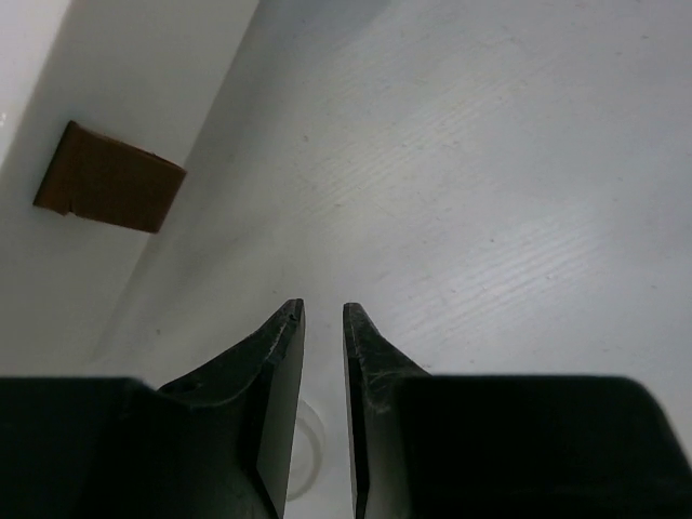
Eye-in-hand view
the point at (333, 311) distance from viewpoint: 228 mm
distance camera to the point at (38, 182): 88 mm
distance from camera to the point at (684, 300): 215 mm
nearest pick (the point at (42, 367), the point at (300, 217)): the point at (42, 367)
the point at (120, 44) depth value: 93 mm
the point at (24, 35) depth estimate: 77 mm
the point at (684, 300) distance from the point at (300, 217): 203 mm
